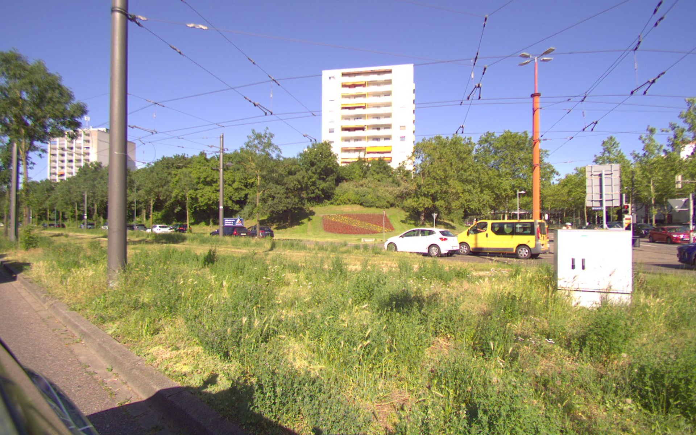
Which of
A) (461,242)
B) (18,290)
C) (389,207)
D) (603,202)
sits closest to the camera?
(18,290)

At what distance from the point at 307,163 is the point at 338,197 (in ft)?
22.1

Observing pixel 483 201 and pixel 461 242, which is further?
pixel 483 201

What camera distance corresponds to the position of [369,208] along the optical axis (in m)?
53.5

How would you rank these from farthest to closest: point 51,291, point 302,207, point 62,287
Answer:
1. point 302,207
2. point 51,291
3. point 62,287

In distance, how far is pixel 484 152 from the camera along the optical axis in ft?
246

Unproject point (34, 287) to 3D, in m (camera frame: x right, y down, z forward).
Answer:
(-6.53, 1.47, 7.67)

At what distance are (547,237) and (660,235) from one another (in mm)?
23024

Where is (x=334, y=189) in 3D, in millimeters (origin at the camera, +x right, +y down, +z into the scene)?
(-1366, -4285, 59204)

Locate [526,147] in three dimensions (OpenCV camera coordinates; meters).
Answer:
(35.87, -13.03, 70.60)

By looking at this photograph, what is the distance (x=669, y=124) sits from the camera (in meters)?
37.7

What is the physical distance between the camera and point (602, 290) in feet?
20.8

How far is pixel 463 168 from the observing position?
71.8 metres

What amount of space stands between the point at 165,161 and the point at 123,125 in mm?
58799

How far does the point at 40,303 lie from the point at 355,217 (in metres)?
43.8

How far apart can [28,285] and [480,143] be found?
252 feet

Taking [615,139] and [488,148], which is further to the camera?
[488,148]

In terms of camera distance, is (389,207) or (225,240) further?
(389,207)

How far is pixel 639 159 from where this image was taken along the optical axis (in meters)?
45.6

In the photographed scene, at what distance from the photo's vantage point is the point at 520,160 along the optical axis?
231ft

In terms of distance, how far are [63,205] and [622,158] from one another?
299 ft

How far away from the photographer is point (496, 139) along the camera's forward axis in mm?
73376

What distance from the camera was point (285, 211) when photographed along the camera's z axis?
53725 mm
